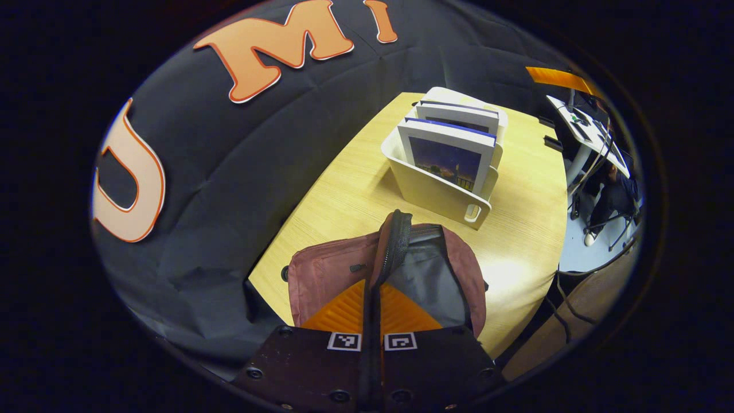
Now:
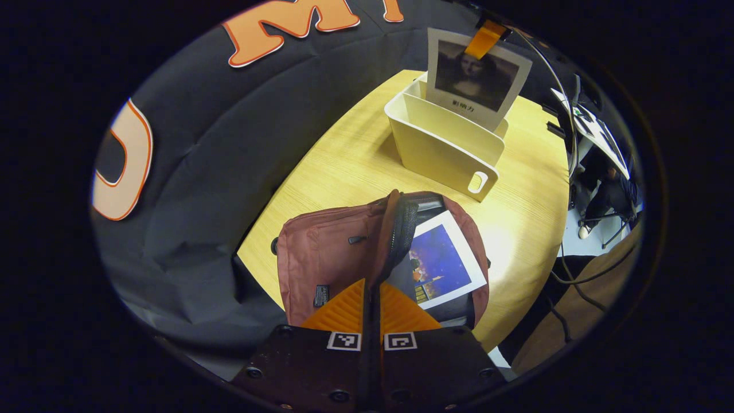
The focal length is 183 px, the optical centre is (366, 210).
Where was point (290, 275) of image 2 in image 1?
[300, 299]
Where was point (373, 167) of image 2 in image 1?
[374, 200]
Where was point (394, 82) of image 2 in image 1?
[393, 108]
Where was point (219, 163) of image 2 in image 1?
[230, 199]
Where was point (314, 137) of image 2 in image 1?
[318, 170]
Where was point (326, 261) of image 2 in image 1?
[332, 290]
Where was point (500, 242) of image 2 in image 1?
[497, 266]
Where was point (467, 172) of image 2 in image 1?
[462, 203]
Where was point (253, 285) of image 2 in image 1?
[264, 307]
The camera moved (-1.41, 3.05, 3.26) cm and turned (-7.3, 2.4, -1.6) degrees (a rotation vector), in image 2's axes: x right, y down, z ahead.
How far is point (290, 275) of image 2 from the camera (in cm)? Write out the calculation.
Match in image 1: (300, 299)
Lens distortion: too large to triangulate
Depth by eye ~ 29.6 cm
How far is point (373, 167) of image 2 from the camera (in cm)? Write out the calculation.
Match in image 1: (374, 200)
Lens distortion: too large to triangulate
Depth by eye ~ 47.1 cm
